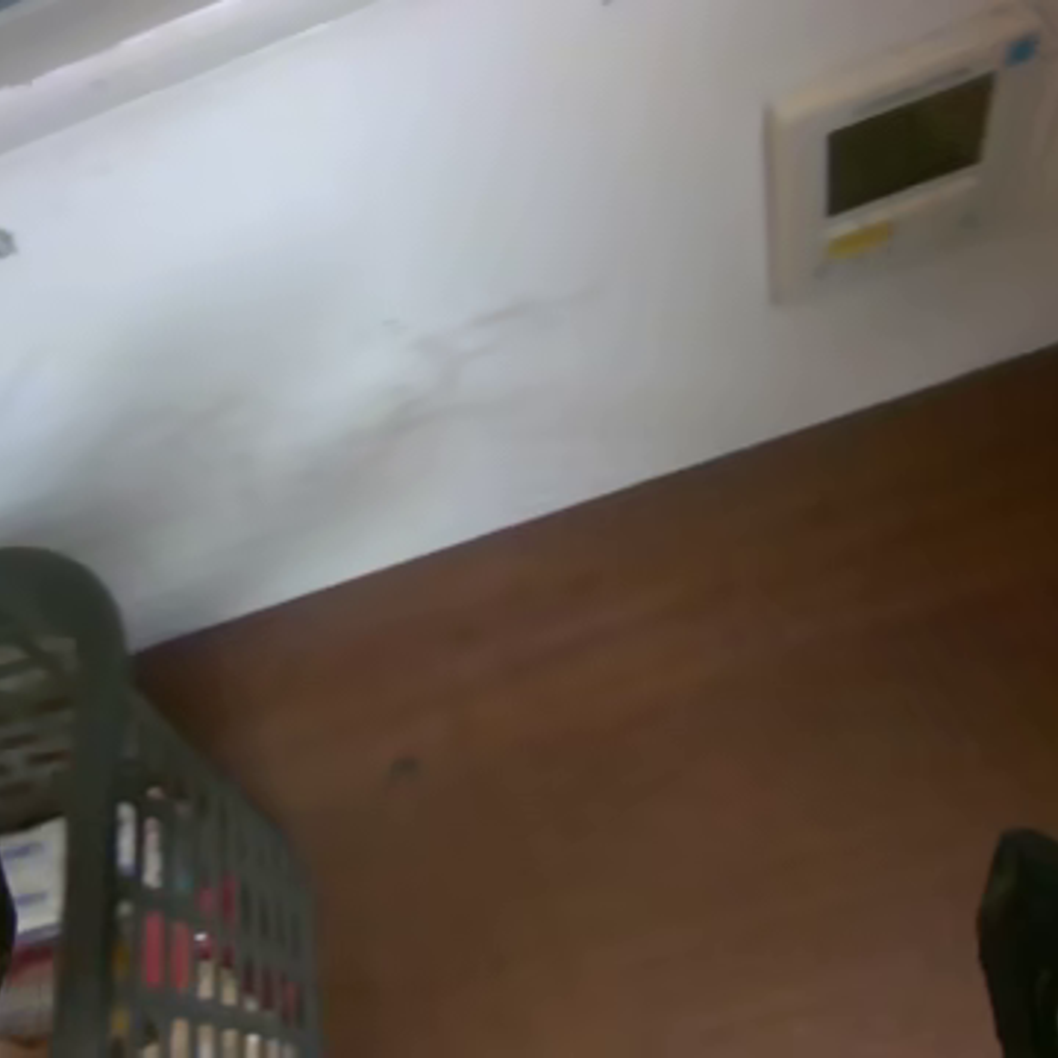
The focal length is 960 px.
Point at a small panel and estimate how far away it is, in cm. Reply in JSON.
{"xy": [894, 142], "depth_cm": 44.8}
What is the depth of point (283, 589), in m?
0.666
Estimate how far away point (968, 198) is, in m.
0.489
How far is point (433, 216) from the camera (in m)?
0.444
